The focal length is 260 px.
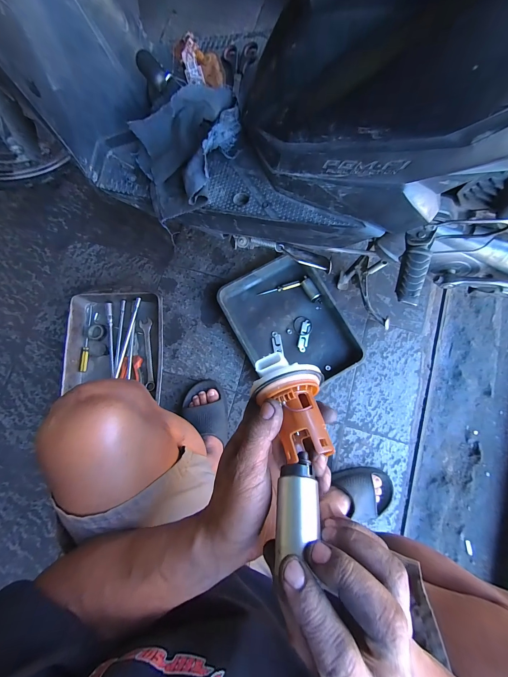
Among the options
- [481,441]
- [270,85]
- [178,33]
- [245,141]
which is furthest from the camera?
[178,33]

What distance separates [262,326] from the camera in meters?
0.71

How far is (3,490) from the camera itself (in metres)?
0.65

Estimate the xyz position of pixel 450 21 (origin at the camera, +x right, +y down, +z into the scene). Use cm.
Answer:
(15.2, -24.7, 19.6)

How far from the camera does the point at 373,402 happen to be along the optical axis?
26.80 inches

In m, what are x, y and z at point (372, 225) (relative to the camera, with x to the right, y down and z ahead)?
(0.168, -0.162, 0.362)

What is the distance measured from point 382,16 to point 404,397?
0.70 metres

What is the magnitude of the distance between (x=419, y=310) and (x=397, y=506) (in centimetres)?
52.2

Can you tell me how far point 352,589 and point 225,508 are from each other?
94 mm

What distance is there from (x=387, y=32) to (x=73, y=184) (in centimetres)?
88.7

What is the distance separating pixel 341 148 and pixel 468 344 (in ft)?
2.34

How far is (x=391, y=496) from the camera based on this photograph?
63.2cm

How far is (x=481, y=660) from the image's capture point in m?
0.26

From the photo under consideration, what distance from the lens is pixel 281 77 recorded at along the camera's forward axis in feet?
1.02

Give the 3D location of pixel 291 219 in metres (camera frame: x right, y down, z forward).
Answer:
(0.058, -0.185, 0.396)

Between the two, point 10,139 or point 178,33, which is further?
point 178,33

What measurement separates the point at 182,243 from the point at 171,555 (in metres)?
0.73

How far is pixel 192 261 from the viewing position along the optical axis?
75.4 centimetres

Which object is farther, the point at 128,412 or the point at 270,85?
the point at 270,85

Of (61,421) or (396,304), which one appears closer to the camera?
(61,421)

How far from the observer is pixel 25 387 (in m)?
0.69

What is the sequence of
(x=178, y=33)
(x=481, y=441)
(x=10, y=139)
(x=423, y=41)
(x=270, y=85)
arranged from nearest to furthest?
(x=423, y=41)
(x=270, y=85)
(x=10, y=139)
(x=481, y=441)
(x=178, y=33)

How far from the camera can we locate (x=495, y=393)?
2.400 feet
